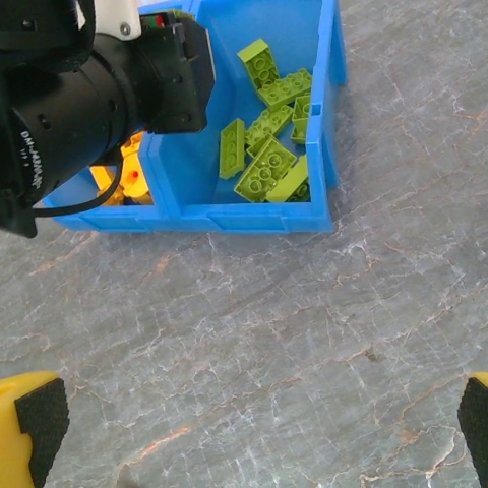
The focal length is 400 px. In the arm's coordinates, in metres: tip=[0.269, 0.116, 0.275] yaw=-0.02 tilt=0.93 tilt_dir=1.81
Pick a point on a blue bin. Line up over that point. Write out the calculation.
Blue bin: at (301, 29)
Spot straight below the gripper: (368, 413)
Gap right in the picture ≈ -0.022 m
Gap up in the picture ≈ 0.378 m
Picture right, in the arm's axes = (cos(yaw), sin(yaw)) = (cos(-0.02), sin(-0.02)) = (1.000, -0.020)
Picture up, in the arm's axes = (-sin(yaw), cos(yaw)) = (0.020, 1.000)
Move = gap right * picture right + gap up * picture up = -0.022 * (1.000, -0.020) + 0.378 * (0.020, 1.000) = (-0.014, 0.378) m
New position = tip + move = (0.269, 0.116) + (-0.014, 0.378) = (0.255, 0.494) m
Distance to move = sqrt((-0.014)^2 + 0.378^2) = 0.378 m
Already lined up (within 0.02 m)? 0.378 >= 0.02, so no
